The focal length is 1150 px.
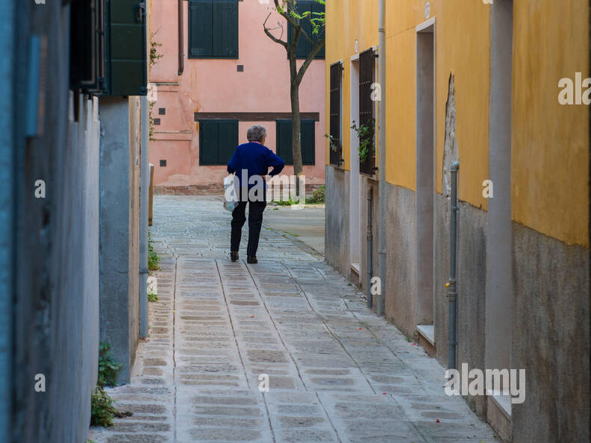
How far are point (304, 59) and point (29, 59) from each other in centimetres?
2742

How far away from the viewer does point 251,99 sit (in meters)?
30.1

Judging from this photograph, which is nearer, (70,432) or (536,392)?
(70,432)

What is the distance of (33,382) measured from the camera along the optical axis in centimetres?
325

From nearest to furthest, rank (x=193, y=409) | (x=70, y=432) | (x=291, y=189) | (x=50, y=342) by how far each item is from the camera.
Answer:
1. (x=50, y=342)
2. (x=70, y=432)
3. (x=193, y=409)
4. (x=291, y=189)

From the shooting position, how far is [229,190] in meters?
15.3

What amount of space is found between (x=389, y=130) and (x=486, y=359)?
4.50m

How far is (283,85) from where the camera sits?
30.3m

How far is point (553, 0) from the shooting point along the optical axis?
5679 millimetres

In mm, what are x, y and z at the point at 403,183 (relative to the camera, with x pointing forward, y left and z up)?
(10570, -983, 344)

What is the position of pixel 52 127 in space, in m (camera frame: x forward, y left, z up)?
(3.61, 0.76, 0.30)

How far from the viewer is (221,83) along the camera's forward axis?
98.4 feet

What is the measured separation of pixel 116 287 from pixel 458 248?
2431 millimetres

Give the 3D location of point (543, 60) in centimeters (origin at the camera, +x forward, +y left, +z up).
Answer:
(585, -125, 81)

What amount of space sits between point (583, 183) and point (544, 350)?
1067 mm

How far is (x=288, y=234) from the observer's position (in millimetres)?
19691

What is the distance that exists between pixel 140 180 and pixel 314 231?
1064 cm

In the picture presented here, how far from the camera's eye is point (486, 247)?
23.9 ft

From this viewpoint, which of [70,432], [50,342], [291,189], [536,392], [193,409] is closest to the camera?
[50,342]

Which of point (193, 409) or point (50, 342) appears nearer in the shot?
point (50, 342)

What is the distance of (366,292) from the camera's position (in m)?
12.3

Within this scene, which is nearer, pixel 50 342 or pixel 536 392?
pixel 50 342

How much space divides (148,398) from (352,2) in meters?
7.81
